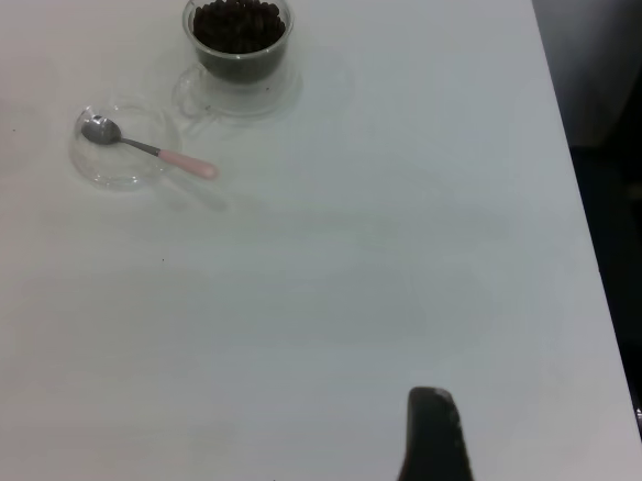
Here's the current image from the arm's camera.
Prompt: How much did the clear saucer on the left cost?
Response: Can't tell from the photo.

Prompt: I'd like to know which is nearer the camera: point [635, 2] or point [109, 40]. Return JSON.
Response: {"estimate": "point [109, 40]"}

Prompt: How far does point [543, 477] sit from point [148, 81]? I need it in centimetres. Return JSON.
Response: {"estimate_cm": 45.5}

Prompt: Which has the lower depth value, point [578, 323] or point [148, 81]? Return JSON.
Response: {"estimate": "point [578, 323]"}

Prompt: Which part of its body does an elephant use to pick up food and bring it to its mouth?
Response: An elephant uses its trunk to pick up food.

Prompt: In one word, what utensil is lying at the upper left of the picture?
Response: Spoon

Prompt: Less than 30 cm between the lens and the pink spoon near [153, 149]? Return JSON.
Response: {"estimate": false}

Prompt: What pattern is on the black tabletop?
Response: The tabletop is white, not black, and it looks plain.

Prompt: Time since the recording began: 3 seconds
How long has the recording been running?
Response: 3 seconds

